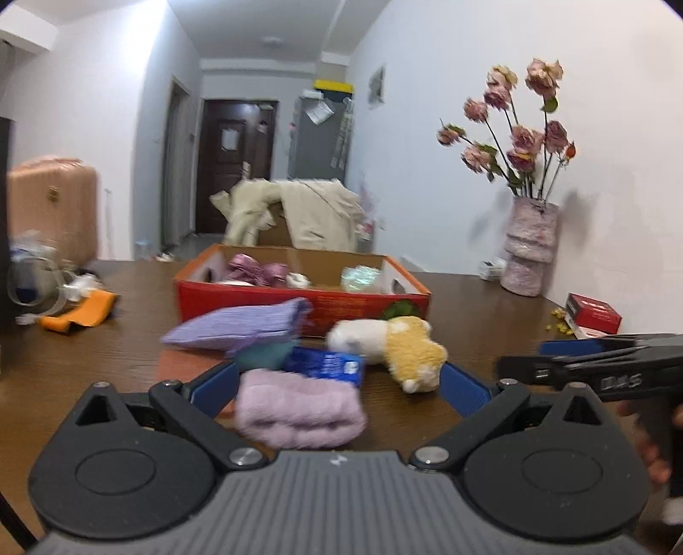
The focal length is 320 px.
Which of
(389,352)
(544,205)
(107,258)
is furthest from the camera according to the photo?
(107,258)

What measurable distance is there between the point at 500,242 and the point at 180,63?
3.782 metres

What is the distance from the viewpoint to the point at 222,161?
425.4cm

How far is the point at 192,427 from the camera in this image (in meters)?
0.068

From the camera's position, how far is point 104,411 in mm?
73

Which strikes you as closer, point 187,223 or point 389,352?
point 389,352

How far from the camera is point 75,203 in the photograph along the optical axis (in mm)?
444

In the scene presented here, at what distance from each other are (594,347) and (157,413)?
0.892ft

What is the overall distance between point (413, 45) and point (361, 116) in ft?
3.522

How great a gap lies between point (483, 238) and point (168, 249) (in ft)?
12.050

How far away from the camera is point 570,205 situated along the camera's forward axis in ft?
2.031

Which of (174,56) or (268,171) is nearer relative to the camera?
(174,56)

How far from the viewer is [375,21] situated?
2108mm

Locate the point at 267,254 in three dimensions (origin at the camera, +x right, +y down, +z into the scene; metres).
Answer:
(-0.135, -0.057, 0.578)

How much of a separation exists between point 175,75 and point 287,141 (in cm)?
201.1

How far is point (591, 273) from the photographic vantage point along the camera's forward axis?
56.4cm

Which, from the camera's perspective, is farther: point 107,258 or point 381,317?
point 107,258

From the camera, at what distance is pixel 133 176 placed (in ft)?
7.347

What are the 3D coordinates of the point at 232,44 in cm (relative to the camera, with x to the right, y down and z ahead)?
(-135.3, -302.3, 299.0)

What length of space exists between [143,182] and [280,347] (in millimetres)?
2991

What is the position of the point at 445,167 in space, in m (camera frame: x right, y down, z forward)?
(0.444, -0.497, 1.244)

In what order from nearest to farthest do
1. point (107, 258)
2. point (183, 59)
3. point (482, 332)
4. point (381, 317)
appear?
point (381, 317)
point (482, 332)
point (107, 258)
point (183, 59)

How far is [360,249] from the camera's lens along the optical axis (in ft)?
7.233
